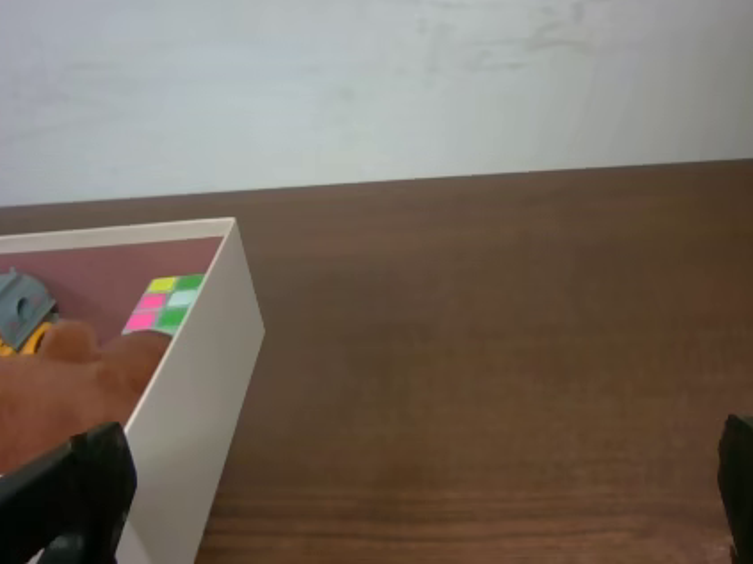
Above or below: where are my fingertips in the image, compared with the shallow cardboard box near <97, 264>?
In the image, the fingertips are below the shallow cardboard box near <97, 264>.

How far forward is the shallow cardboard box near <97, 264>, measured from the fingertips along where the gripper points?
The shallow cardboard box near <97, 264>: 0.263 meters.

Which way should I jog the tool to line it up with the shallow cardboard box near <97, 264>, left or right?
Looks like left.

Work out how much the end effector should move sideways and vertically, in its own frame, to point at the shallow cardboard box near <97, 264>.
Move 0.207 meters left and 0.099 meters down.

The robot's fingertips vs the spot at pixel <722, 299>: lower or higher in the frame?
In the frame, the robot's fingertips appear lower than the spot at pixel <722, 299>.

